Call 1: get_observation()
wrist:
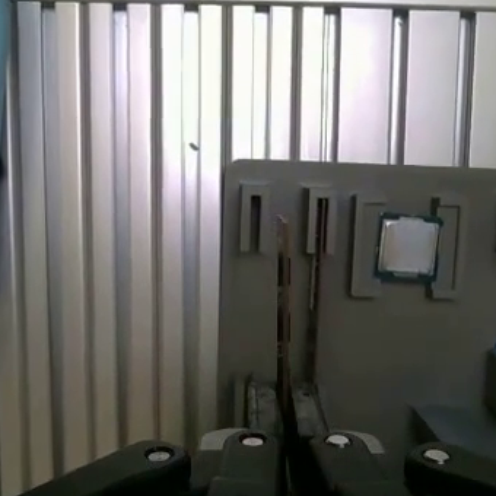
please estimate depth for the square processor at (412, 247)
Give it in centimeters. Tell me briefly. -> The camera is 32.1 centimetres from the square processor at (412, 247).
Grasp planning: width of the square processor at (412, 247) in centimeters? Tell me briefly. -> About 3.3 centimetres across.
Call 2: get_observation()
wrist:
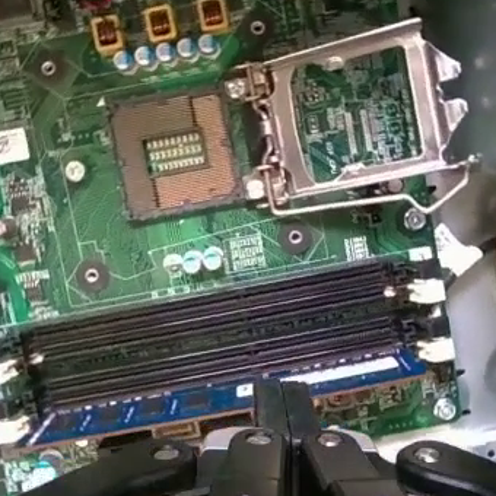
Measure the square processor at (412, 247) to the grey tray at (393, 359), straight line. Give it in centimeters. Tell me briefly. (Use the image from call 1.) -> Around 6.9 centimetres.
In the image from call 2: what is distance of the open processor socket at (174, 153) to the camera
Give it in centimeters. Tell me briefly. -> It's 20.4 centimetres away.
